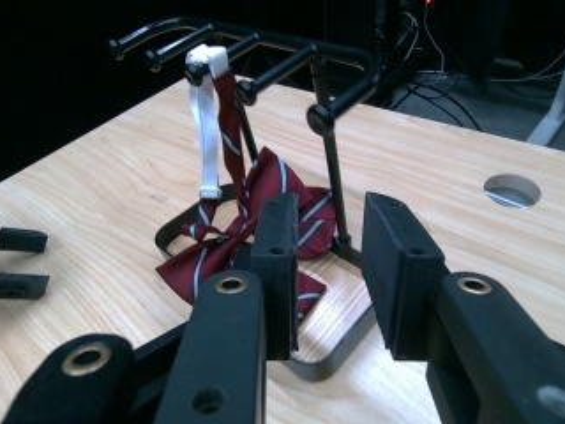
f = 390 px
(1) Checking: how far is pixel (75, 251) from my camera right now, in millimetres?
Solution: Close to 400 mm.
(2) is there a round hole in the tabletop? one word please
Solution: yes
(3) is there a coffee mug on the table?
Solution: no, there's no coffee mug on the table.
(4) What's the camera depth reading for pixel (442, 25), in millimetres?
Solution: Approximately 1709 mm.
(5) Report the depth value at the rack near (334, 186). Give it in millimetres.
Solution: It's 266 mm away.
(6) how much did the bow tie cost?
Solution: i can't tell what it cost from the photo.
